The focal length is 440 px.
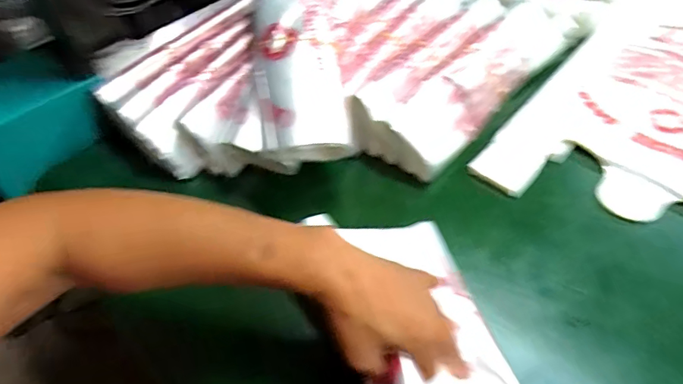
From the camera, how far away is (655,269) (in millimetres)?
427

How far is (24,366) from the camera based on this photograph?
1.064 metres

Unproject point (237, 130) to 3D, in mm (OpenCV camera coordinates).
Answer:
(-114, -68, 479)

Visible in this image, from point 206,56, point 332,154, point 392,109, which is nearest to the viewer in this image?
point 332,154

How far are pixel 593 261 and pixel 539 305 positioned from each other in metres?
0.076

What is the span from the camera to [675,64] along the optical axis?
578mm

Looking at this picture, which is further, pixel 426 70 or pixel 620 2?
pixel 620 2

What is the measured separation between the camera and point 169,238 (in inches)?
11.30

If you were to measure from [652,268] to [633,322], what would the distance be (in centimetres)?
6.4

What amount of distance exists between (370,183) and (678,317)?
12.95 inches

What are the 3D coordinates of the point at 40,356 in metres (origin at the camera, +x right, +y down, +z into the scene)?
(-0.731, 0.399, 1.077)

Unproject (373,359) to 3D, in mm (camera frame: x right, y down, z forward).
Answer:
(22, 114, 306)

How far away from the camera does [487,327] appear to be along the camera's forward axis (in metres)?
0.406

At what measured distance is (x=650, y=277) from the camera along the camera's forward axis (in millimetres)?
424

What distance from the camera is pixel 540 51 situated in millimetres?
587

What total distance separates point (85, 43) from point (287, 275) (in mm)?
501

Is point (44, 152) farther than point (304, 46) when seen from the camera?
Yes

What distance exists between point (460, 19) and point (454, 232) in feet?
1.004

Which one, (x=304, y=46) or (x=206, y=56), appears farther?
(x=206, y=56)

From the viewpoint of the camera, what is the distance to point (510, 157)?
0.514 m

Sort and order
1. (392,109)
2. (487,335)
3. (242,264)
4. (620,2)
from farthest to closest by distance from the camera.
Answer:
(620,2) > (392,109) > (487,335) > (242,264)

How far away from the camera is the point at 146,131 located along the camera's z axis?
20.19 inches

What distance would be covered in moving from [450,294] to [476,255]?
0.215 ft
